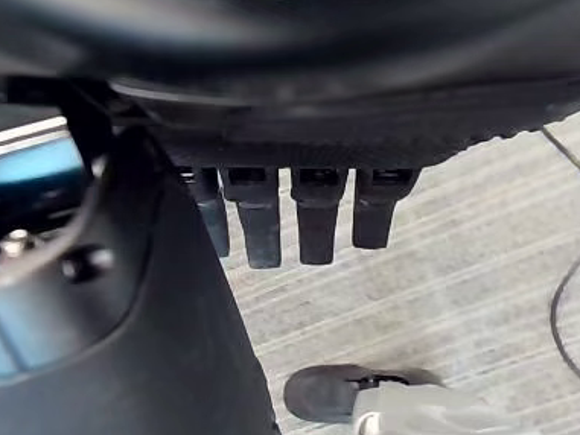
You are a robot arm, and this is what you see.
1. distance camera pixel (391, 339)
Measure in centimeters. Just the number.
54.3
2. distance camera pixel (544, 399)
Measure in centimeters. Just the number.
50.0
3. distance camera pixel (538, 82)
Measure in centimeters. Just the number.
6.3
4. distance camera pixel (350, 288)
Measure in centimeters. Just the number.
56.3
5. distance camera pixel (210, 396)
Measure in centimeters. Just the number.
6.8
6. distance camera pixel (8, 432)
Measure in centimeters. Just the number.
5.4
